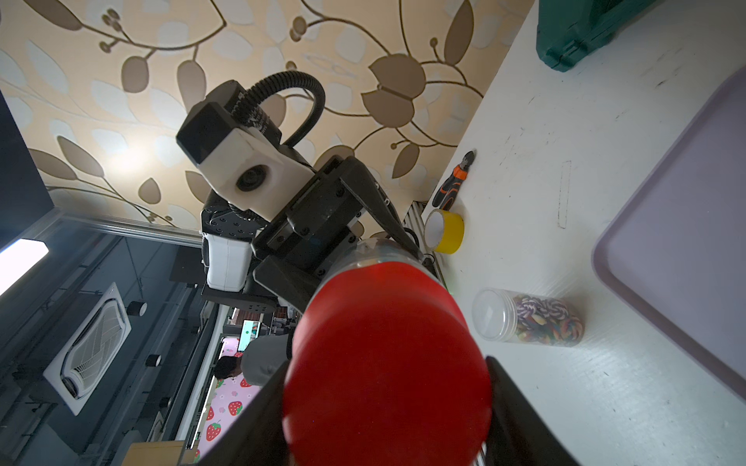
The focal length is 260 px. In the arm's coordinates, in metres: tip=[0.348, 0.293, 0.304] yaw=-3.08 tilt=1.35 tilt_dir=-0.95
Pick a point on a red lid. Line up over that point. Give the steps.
Red lid: pixel (388, 355)
Going straight down, the gripper lands at: (742, 383)
Offset right in the picture ~ 0.028 m (measured parallel to the ground, though from here the point appears left of the landing spot)
Offset up in the picture ~ 0.004 m
Picture right, in the arm's axes = (cos(yaw), sin(yaw)) = (cos(-3.08), sin(-3.08)) = (-0.998, -0.062)
Picture up, in the arm's axes = (-sin(yaw), cos(yaw)) = (0.062, -0.998)
Move = offset right * picture right + offset up * picture up = 0.028 * (-0.998, -0.062) + 0.004 * (0.062, -0.998) = (-0.028, -0.006) m
Target = tip + move = (0.348, 0.293) + (-0.028, -0.006) = (0.320, 0.287) m
Length of the move = sqrt((-0.028)**2 + (-0.006)**2) = 0.029 m
Lined up to begin with (within 0.02 m)? 0.029 >= 0.02, so no
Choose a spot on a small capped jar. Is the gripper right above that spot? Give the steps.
Small capped jar: pixel (532, 319)
Going straight down, the gripper lands at: (742, 383)
Offset right in the picture ~ -0.104 m
Offset up in the picture ~ 0.057 m
Picture right, in the arm's axes = (cos(yaw), sin(yaw)) = (cos(-3.08), sin(-3.08)) = (-0.998, -0.062)
Picture up, in the arm's axes = (-sin(yaw), cos(yaw)) = (0.062, -0.998)
Move = offset right * picture right + offset up * picture up = -0.104 * (-0.998, -0.062) + 0.057 * (0.062, -0.998) = (0.107, -0.050) m
Target = tip + move = (0.348, 0.293) + (0.107, -0.050) = (0.455, 0.243) m
Length of the move = sqrt(0.107**2 + (-0.050)**2) = 0.118 m
Lined up (within 0.02 m)? 0.118 >= 0.02, so no
